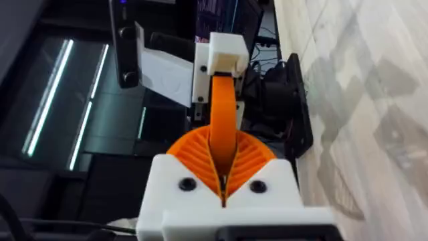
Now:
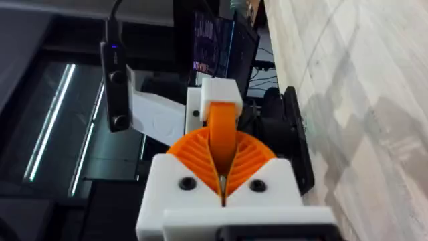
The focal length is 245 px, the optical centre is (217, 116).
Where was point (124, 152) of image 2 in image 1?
[123, 130]
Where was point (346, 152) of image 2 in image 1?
[345, 111]
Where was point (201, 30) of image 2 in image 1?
[204, 3]
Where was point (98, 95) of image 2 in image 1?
[96, 74]
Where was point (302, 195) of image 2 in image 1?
[300, 158]
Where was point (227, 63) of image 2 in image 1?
hidden
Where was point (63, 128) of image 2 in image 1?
[62, 104]
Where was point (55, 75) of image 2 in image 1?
[52, 52]
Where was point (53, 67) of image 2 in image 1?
[51, 43]
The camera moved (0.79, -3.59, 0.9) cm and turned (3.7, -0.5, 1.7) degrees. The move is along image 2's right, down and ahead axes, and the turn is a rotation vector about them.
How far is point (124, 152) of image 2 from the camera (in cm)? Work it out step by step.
In image 1: (123, 130)
Lens distortion: small
With the camera's turn undone = (123, 130) rotated by (-3.7, 0.5, -1.7) degrees = (126, 149)
Shift in y = 149 - 152 = -3 px, too small to triangulate
Depth: about 265.2 cm
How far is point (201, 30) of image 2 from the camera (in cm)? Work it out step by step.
In image 1: (204, 3)
Lens distortion: small
With the camera's turn undone = (204, 3) rotated by (-3.7, 0.5, -1.7) degrees = (203, 22)
Shift in y = 22 - 30 = -8 px, too small to triangulate
Depth: about 112.1 cm
